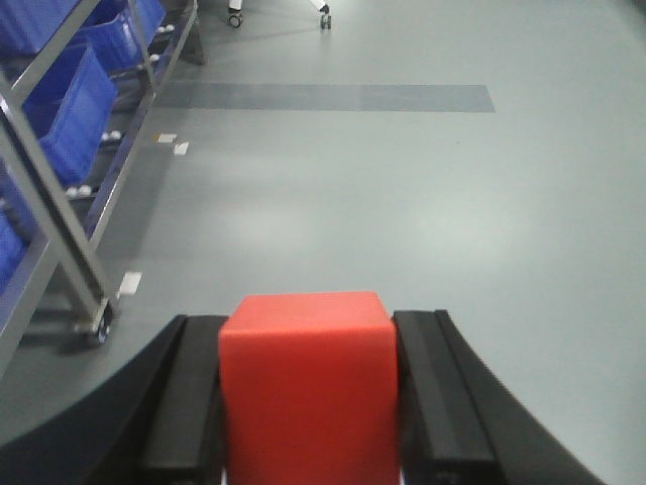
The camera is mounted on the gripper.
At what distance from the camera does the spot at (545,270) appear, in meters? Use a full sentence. From where the picture was taken, the spot at (545,270) is about 1.404 meters away.
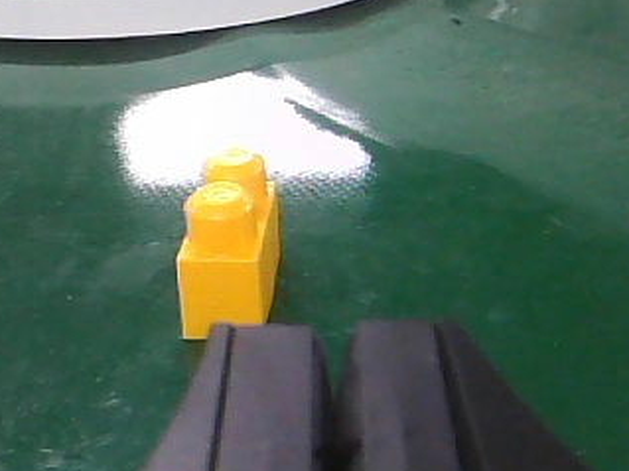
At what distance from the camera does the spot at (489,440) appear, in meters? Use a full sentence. From where the picture was taken, the spot at (489,440) is about 0.093 meters away.
